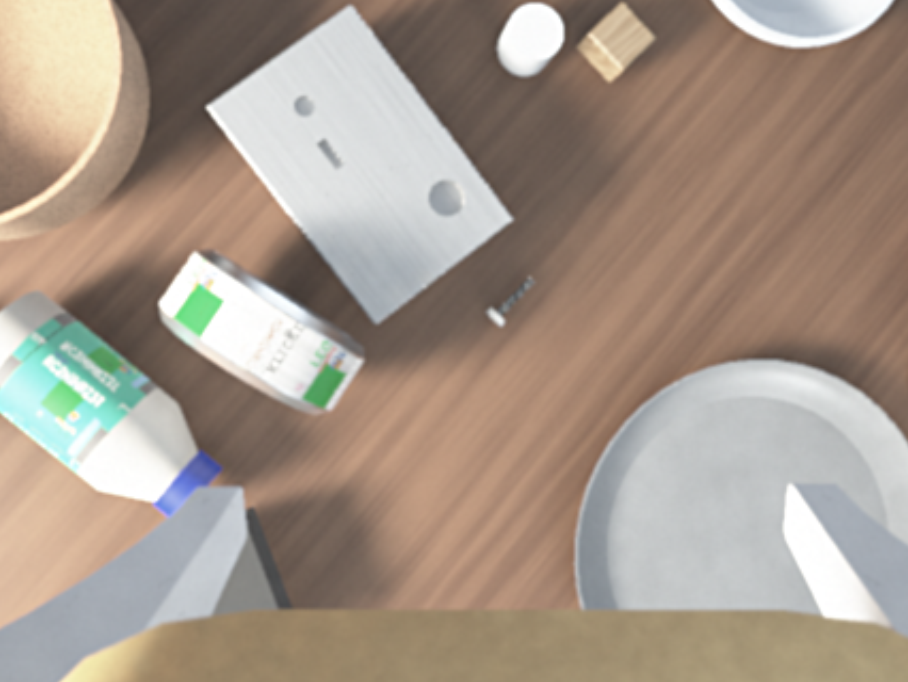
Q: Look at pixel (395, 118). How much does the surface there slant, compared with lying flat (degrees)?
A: 0
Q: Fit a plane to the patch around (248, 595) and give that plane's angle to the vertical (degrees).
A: 90
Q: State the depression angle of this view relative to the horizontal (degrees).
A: 83
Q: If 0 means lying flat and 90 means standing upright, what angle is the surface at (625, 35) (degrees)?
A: 0
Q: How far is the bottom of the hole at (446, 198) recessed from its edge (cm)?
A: 0.9
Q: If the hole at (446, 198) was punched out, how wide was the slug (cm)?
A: 1.6
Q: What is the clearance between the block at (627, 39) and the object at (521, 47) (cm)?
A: 1.4
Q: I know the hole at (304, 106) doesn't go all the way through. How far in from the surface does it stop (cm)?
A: 0.4
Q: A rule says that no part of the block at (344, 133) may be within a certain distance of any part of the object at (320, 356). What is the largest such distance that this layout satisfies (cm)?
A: 1.1
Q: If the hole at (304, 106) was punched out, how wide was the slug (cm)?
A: 0.9
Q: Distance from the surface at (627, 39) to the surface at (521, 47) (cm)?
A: 5.4
